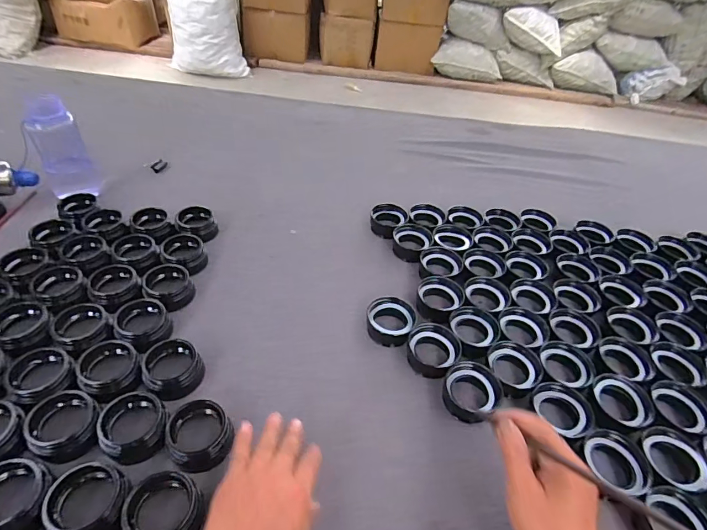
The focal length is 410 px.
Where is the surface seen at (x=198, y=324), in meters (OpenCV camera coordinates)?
(-0.211, 0.081, 0.554)

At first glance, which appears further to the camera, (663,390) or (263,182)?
(263,182)

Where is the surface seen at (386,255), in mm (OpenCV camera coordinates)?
(58, -16, 712)

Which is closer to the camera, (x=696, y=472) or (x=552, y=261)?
(x=696, y=472)

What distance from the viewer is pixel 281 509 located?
32.3 cm

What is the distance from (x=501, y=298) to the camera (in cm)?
62.7

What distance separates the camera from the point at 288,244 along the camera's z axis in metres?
0.693

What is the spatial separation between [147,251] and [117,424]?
0.281m

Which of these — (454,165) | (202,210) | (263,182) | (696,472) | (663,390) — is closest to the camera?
(696,472)

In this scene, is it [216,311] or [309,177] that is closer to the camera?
[216,311]

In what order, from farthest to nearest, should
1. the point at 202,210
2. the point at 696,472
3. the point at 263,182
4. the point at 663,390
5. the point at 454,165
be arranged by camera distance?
the point at 454,165 > the point at 263,182 > the point at 202,210 > the point at 663,390 > the point at 696,472

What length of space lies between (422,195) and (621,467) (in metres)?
0.592

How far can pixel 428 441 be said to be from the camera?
1.534 feet

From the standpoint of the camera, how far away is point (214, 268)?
2.078 ft

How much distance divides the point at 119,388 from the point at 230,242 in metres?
0.286

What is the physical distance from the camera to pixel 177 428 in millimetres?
426

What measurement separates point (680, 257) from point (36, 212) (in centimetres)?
115.9

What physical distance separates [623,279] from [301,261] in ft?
1.726

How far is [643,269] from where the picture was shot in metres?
0.721

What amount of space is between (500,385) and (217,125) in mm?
837

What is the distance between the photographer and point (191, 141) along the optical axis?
91.8 cm

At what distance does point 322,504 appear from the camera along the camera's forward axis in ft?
1.347

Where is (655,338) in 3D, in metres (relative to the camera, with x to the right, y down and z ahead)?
(0.437, 0.107, 0.588)
